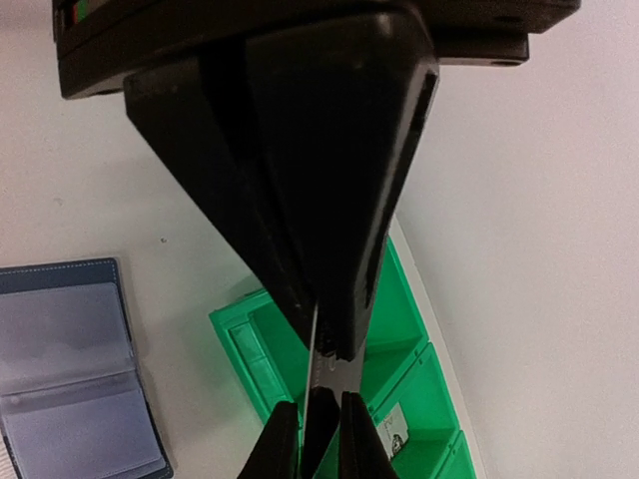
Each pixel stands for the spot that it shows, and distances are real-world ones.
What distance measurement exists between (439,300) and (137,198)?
46.9 cm

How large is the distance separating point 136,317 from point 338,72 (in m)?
0.232

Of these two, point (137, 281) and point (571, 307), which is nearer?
point (137, 281)

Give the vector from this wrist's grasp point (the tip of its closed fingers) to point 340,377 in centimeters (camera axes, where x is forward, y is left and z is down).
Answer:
(0.0, -0.9, -1.2)

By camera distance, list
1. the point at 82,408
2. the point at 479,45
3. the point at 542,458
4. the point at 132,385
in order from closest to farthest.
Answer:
the point at 479,45 < the point at 82,408 < the point at 132,385 < the point at 542,458

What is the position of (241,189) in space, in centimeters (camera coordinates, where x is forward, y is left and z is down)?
(5.2, 1.1, -0.8)

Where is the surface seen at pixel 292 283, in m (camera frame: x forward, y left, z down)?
(0.069, 0.004, 0.009)

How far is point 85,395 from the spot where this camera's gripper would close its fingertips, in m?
0.162

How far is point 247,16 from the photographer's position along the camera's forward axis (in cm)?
3.4

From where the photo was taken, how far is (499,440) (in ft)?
1.669

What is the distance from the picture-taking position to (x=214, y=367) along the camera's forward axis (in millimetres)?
244

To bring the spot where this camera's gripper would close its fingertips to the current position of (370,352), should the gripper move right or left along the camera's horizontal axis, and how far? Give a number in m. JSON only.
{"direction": "right", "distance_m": 0.062}

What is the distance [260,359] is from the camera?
229 millimetres

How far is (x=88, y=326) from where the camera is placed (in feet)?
0.598

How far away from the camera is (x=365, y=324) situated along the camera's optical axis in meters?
0.085

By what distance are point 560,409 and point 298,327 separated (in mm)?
608

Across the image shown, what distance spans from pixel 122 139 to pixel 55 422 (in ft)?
0.713

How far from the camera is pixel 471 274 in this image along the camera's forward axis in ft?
1.607

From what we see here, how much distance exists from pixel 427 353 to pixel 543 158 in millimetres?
307

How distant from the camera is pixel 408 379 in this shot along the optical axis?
0.280 meters

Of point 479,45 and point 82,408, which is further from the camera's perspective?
point 82,408

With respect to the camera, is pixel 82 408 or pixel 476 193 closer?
pixel 82 408

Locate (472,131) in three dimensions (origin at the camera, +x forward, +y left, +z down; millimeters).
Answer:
(437, -229, -155)

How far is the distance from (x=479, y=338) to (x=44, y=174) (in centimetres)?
59.7

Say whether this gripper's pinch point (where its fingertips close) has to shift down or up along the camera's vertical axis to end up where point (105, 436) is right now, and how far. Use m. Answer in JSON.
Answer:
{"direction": "down", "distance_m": 0.070}

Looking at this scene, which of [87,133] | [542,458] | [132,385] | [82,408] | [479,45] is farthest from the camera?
[542,458]

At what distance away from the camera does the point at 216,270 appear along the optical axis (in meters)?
0.276
